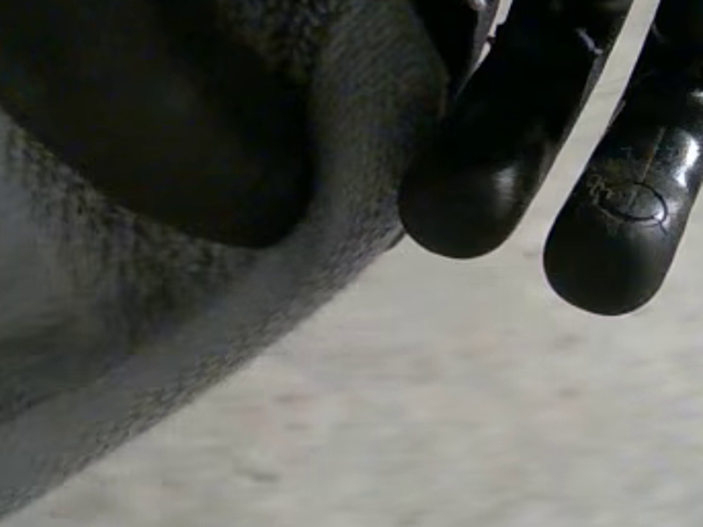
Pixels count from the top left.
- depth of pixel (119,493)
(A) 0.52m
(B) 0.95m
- A
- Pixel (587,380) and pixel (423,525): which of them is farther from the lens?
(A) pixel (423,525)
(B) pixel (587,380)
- B
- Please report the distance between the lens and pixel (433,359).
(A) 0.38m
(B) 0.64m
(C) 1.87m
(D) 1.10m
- B
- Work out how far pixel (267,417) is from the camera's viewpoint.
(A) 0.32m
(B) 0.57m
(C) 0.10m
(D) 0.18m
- B
